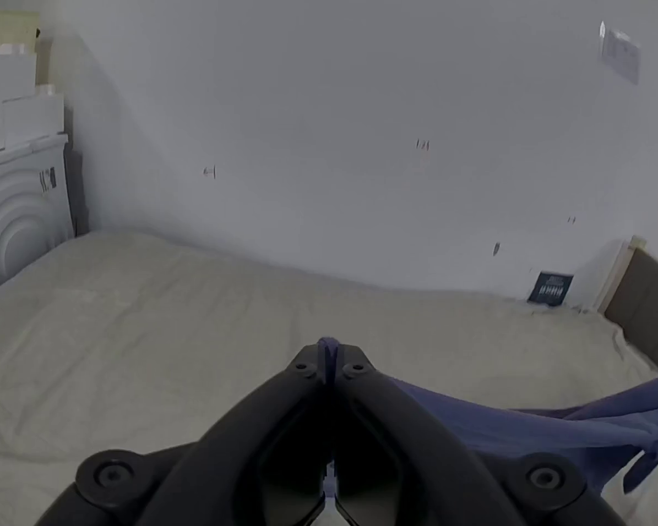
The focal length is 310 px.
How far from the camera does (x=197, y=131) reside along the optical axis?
863mm

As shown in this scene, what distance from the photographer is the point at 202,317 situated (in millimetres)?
720

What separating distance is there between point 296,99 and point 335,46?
0.189 m

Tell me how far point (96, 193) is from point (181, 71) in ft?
2.068

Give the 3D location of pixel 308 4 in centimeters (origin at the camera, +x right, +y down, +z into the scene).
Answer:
(-5.9, -70.4, 65.1)

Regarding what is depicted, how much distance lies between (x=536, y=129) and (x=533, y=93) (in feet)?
0.371

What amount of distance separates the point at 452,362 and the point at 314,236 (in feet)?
1.822

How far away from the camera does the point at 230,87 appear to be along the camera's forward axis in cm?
78.8

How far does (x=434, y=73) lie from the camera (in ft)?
2.349

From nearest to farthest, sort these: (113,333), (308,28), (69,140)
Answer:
1. (113,333)
2. (308,28)
3. (69,140)

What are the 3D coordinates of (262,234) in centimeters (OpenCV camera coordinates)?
(-21.8, -9.2, 100.5)

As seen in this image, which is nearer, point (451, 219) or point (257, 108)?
point (257, 108)

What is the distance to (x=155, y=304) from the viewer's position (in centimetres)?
71.6

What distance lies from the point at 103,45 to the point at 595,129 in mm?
1753

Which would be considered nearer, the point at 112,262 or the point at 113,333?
the point at 113,333

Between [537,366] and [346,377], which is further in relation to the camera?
[537,366]

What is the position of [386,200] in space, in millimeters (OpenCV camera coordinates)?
(172, -187, 910)

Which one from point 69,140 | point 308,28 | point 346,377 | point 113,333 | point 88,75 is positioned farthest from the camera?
point 69,140

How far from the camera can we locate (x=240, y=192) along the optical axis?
3.103 ft

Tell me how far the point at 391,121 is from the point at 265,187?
428 millimetres

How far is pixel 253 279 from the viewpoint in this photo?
0.918 meters

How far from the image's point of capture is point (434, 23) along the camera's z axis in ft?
2.115

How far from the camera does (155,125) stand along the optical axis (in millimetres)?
864
